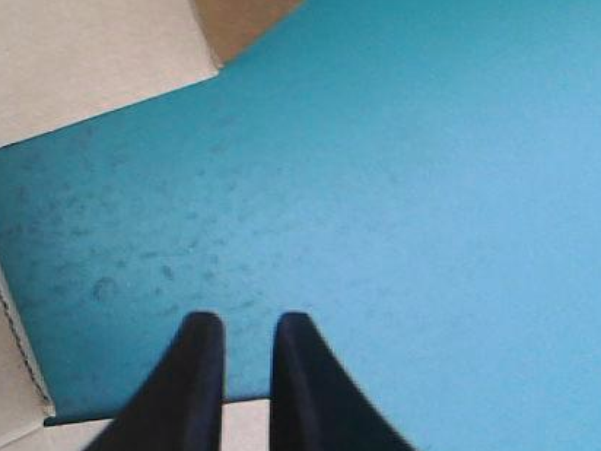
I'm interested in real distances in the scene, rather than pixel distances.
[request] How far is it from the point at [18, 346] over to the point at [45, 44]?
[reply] ~11.4 cm
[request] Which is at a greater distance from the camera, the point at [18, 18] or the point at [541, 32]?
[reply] The point at [541, 32]
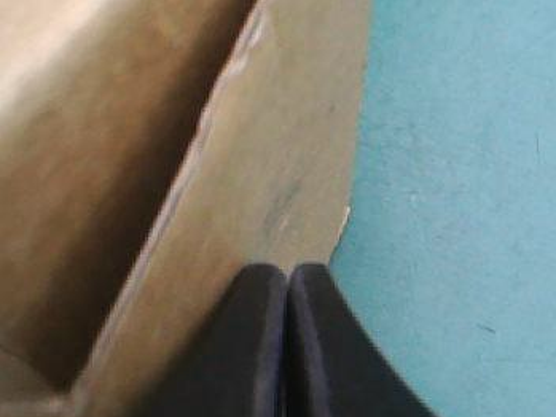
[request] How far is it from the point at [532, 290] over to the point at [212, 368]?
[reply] ~19.9 cm
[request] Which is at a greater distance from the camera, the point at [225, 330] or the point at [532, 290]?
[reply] The point at [532, 290]
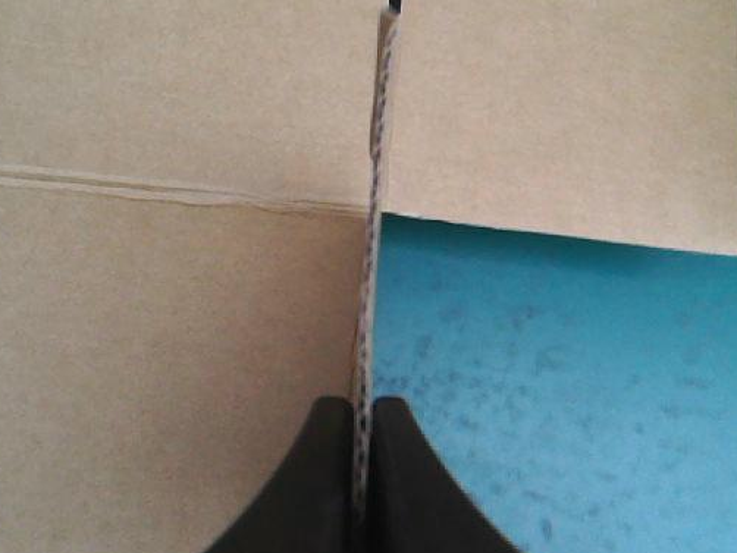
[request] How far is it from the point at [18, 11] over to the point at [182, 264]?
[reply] ~9.4 cm
